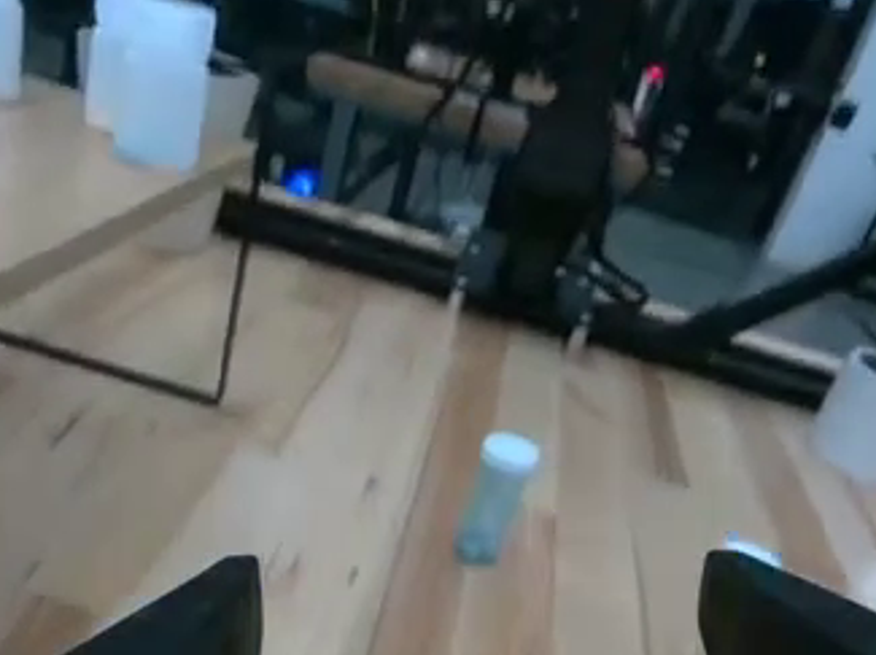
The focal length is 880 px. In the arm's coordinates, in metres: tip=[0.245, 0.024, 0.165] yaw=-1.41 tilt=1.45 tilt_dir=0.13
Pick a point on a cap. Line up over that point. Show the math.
Cap: at (510, 448)
Where the gripper would land: below the image
Error right in the image ~ 0.069 m
Error up in the image ~ 0.276 m
Image right, in the arm's axes = (cos(yaw), sin(yaw)) = (cos(-1.41), sin(-1.41)) = (0.160, -0.987)
Image up, in the arm's axes = (-sin(yaw), cos(yaw)) = (0.987, 0.160)
Move = error right * image right + error up * image up = 0.069 * (0.160, -0.987) + 0.276 * (0.987, 0.160) = (0.283, -0.024) m
Goal = tip + move = (0.245, 0.024) + (0.283, -0.024) = (0.528, 0.000) m
Distance to move = sqrt(0.283**2 + (-0.024)**2) = 0.284 m
Already lined up (within 0.02 m)? 0.284 >= 0.02, so no
